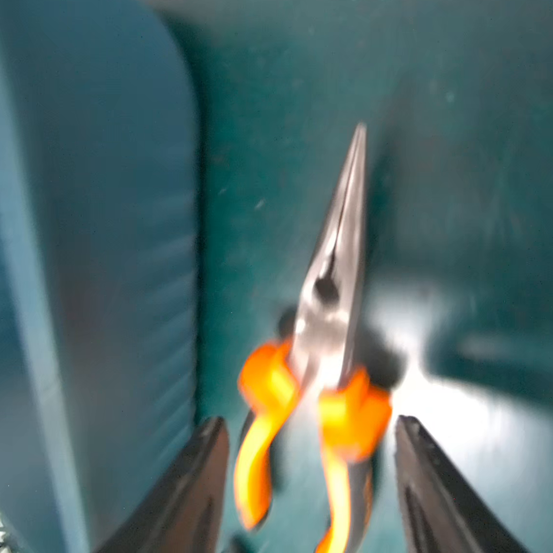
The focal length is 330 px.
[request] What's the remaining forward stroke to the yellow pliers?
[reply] 0.018 m.
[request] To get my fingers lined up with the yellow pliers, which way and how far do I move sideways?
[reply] Left 0.002 m.
